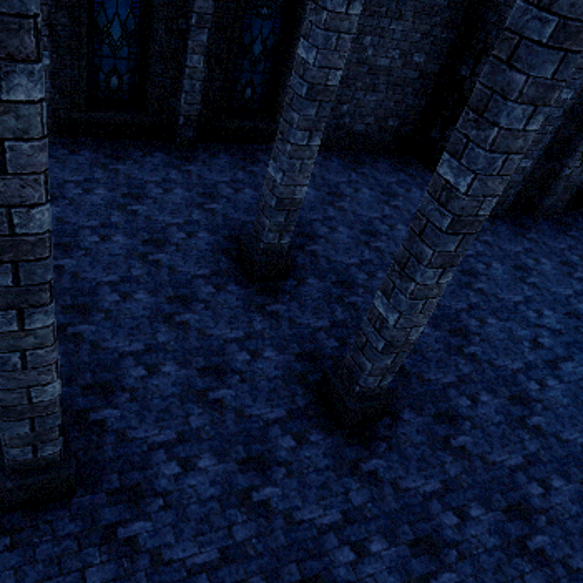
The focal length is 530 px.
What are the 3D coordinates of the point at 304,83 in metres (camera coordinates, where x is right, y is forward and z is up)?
(0.13, 7.14, 2.61)

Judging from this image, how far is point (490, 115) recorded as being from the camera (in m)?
4.71

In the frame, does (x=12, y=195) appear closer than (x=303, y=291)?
Yes

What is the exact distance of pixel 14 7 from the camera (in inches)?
101

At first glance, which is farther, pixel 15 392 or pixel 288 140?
pixel 288 140

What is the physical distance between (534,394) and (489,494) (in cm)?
242

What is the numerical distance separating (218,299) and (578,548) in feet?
19.0

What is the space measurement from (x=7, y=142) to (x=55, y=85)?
865 cm

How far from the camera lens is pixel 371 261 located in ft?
34.0

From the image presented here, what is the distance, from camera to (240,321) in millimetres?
8008

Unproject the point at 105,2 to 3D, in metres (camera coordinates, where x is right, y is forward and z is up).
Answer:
(-3.48, 10.16, 5.26)

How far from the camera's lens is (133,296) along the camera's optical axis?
7.81 m

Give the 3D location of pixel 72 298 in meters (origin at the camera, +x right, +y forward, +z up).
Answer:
(-3.17, 7.43, -0.12)

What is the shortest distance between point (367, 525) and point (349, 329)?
133 inches

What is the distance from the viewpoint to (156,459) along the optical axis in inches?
227

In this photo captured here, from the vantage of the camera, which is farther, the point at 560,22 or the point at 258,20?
the point at 258,20

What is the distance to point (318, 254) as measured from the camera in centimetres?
1006

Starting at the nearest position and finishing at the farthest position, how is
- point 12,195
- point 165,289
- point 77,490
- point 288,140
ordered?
point 12,195 → point 77,490 → point 288,140 → point 165,289

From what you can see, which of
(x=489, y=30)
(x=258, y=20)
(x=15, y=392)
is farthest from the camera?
(x=489, y=30)

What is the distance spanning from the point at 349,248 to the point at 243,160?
3.57 metres

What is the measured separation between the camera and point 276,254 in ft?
28.7

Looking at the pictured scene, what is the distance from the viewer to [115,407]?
20.2ft

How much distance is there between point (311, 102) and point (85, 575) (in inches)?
242
